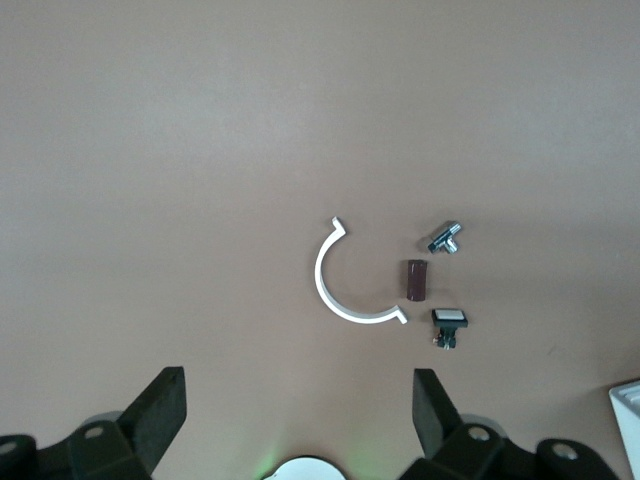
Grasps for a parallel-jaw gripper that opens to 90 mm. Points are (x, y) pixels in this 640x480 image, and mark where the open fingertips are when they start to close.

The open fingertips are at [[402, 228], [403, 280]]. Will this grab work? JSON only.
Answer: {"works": false, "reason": "finger_hits_object"}

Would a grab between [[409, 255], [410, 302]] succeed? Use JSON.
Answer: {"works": true}

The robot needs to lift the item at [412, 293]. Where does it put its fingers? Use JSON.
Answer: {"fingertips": [[400, 278], [430, 279]]}

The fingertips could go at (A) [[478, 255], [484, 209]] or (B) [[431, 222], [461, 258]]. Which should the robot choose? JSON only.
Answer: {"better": "B", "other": "misses"}

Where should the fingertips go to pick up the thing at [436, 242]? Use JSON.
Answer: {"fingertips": [[435, 226], [458, 254]]}

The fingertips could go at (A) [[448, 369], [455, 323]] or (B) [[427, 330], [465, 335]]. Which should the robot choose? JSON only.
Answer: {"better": "B", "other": "finger_hits_object"}

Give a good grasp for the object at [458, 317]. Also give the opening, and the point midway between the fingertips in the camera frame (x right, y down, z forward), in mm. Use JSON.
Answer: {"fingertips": [[422, 325], [473, 321]], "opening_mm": 80, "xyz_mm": [200, 127, 619]}

